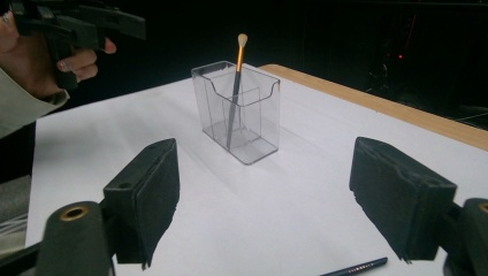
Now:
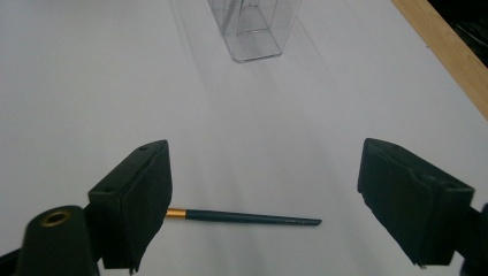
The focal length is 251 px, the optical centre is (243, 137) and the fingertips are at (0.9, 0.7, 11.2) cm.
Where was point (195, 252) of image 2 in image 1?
out of view
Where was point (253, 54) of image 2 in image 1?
[257, 155]
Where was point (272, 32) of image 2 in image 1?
[264, 138]
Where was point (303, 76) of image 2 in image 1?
[302, 158]
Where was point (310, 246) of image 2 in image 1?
out of view
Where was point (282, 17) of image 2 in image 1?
[268, 127]
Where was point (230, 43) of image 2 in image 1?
[236, 154]
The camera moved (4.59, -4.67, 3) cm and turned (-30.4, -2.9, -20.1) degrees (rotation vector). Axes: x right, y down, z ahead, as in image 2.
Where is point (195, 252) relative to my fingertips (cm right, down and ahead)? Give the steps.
In image 1: out of view, so can't triangulate
Estimated depth ≈ 18.4 cm
Right of the camera = (x − centre x) × depth ÷ focal length = (195 − 243) × 18.4 ÷ 251 = -3.5 cm
Down from the camera = (y − centre y) × depth ÷ focal length = (252 − 137) × 18.4 ÷ 251 = 8.4 cm
From the fingertips = (right, down, depth) − fingertips = (-3.5, 8.4, 18.4) − (0.9, 0.7, 11.2) = (-4.4, 7.7, 7.2) cm
If I closed now, would that point be between the fingertips? no
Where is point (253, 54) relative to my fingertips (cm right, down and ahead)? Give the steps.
In image 1: (257, 155)
Lens distortion: small
With the camera's turn undone = (257, 155) rotated by (30.4, 2.9, 20.1) degrees = (290, 23)
Parallax in x = 290 − 253 = 37 px
Pixels from centre = 290 − 243 = 47 px
Depth = (focal length × move right − pixels from centre × move ahead) ÷ parallax = (251 × 4.59 − 47 × 3) ÷ 37 = (1152.09 − 141) ÷ 37 = 1011.09 ÷ 37 = 27.3 cm
Right of the camera = (x − centre x) × depth ÷ focal length = (253 − 243) × 27.3 ÷ 251 = 1.1 cm
Down from the camera = (y − centre y) × depth ÷ focal length = (54 − 137) × 27.3 ÷ 251 = -9.0 cm
From the fingertips = (right, down, depth) − fingertips = (1.1, -9.0, 27.3) − (0.9, 0.7, 11.2) = (0.2, -9.7, 16.1) cm
If I closed now, would that point be between the fingertips? no
